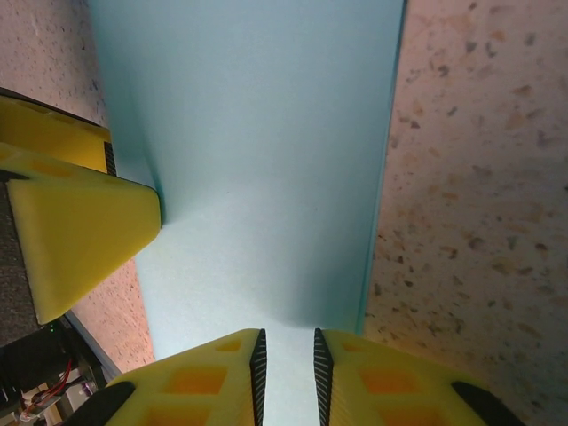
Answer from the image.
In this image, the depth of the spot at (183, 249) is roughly 14.1 cm.
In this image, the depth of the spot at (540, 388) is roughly 6.6 cm.
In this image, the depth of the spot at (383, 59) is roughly 6.6 cm.
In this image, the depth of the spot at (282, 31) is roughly 7.8 cm.
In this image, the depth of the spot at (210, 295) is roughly 13.8 cm.
